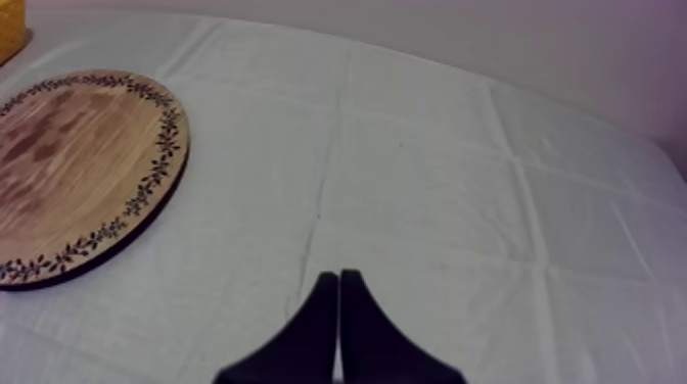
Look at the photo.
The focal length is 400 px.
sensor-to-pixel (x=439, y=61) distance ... 609 mm
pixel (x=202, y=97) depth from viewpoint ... 427 mm
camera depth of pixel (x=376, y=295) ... 302 mm
